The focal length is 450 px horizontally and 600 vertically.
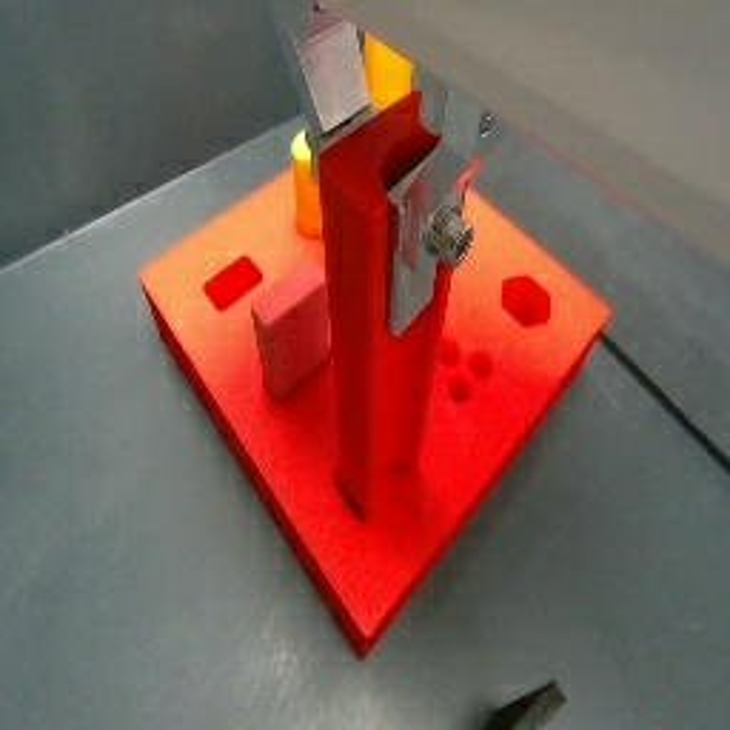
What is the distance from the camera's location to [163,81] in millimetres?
376

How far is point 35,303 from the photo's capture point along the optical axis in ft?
1.12

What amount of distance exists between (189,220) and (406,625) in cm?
30.5

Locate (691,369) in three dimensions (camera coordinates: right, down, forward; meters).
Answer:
(0.237, 0.002, 0.312)

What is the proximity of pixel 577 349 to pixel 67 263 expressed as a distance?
391mm

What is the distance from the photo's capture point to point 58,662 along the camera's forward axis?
23.6 cm

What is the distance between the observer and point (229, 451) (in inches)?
11.59

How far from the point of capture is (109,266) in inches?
14.31

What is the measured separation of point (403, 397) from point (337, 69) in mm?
99

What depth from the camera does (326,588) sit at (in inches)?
8.93

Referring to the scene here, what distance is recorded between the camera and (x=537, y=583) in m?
0.26

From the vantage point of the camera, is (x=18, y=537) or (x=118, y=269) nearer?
(x=18, y=537)

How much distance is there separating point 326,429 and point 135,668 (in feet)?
0.46

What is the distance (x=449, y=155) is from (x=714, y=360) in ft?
0.99

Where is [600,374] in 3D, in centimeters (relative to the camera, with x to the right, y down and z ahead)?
(18.4, 0.6, 33.4)

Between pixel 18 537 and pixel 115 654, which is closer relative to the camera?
pixel 115 654

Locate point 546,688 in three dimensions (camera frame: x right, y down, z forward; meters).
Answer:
(0.077, 0.098, 0.178)

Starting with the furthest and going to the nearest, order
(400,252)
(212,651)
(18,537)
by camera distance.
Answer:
1. (18,537)
2. (212,651)
3. (400,252)

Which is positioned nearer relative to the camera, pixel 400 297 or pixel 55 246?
pixel 400 297

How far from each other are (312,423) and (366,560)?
0.212ft

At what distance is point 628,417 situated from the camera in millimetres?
319

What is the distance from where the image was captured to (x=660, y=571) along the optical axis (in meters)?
0.27

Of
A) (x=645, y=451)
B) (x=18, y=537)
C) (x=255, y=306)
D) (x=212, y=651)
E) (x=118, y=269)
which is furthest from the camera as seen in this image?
(x=118, y=269)
